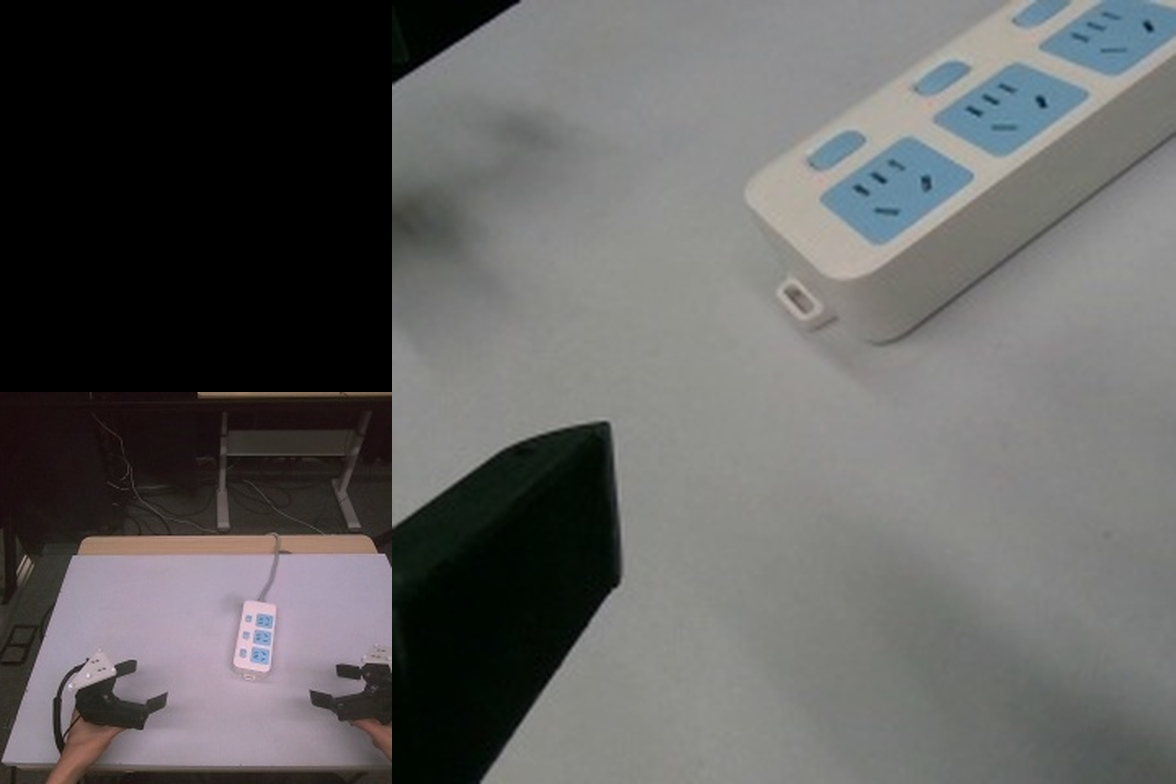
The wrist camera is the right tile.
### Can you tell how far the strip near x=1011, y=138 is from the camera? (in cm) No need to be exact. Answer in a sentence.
I'd say 19 cm.

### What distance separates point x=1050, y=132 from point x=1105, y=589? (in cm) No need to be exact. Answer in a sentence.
It comes to 12 cm.

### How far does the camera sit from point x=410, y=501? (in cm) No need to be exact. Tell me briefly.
About 25 cm from the camera.

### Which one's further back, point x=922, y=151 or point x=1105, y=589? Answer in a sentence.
Point x=922, y=151 is further away.

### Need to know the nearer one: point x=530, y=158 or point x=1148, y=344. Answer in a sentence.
Point x=1148, y=344 is closer.

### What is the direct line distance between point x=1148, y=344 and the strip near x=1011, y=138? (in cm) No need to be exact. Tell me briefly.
Straight line: 7 cm.

